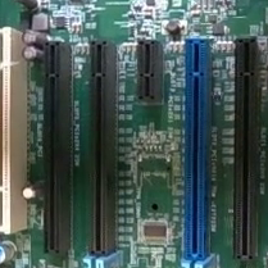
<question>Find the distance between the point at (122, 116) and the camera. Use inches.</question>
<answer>8.9 in</answer>
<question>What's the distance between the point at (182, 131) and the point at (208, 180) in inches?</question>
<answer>0.9 in</answer>
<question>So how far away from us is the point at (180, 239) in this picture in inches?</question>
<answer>8.5 in</answer>
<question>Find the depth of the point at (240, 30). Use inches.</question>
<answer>8.3 in</answer>
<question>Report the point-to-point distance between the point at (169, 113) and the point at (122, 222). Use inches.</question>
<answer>2.0 in</answer>
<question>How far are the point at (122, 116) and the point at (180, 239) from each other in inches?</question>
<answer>2.3 in</answer>
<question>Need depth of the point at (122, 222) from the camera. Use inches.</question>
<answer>8.8 in</answer>
